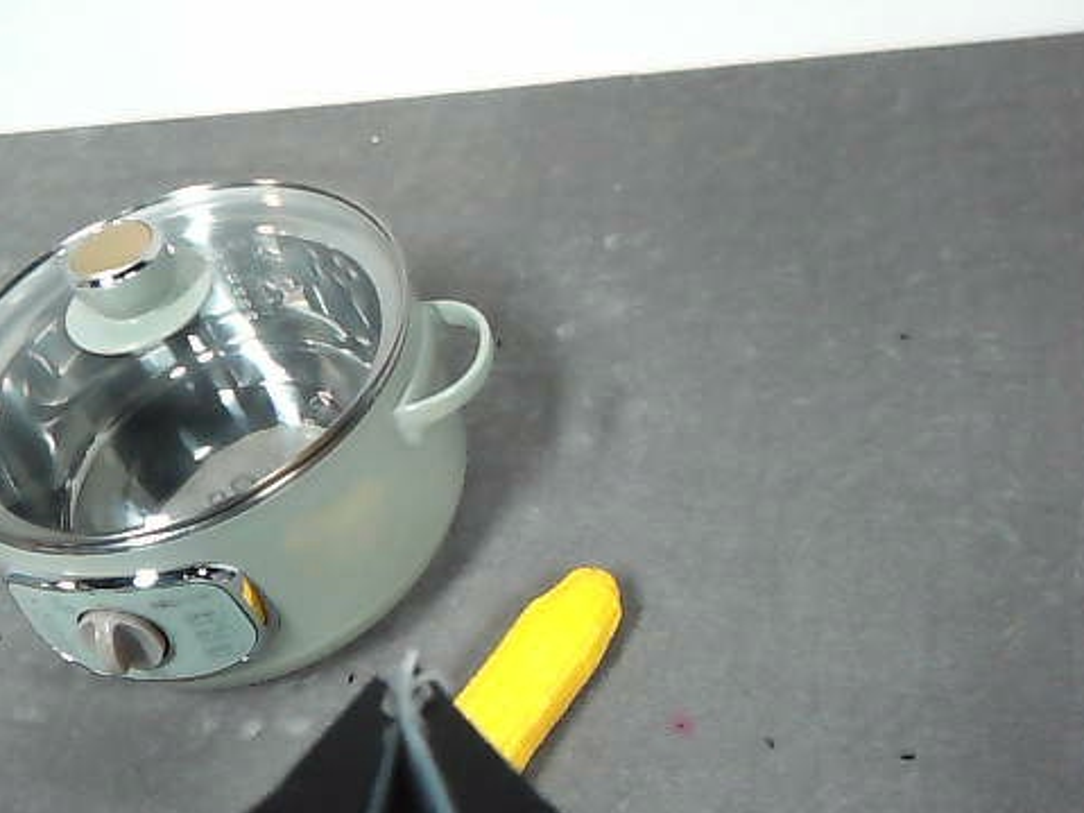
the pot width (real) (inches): 8.7
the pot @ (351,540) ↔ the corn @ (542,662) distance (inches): 3.9
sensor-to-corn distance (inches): 17.4
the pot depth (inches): 17.7
